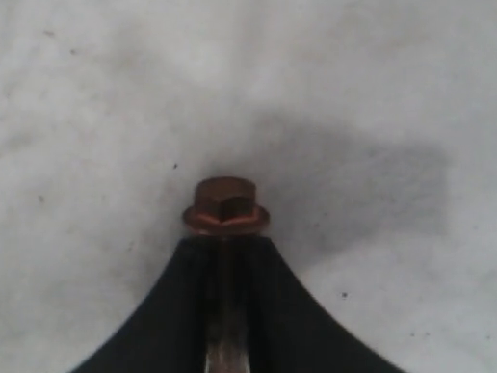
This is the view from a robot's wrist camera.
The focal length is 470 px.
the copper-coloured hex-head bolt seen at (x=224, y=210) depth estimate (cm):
10.8
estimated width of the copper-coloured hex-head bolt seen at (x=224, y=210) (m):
0.016
